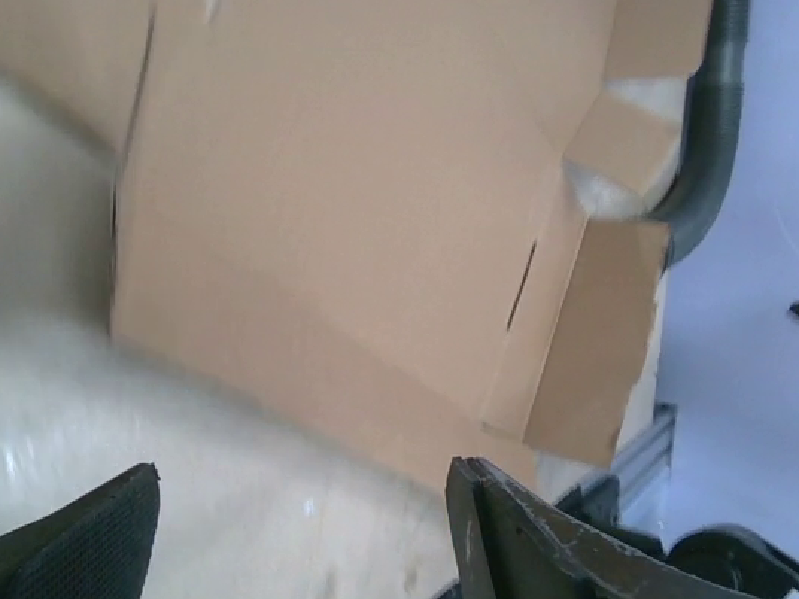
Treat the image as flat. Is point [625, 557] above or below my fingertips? below
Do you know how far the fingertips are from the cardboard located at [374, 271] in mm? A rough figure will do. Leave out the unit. 158
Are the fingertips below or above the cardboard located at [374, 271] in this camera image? below
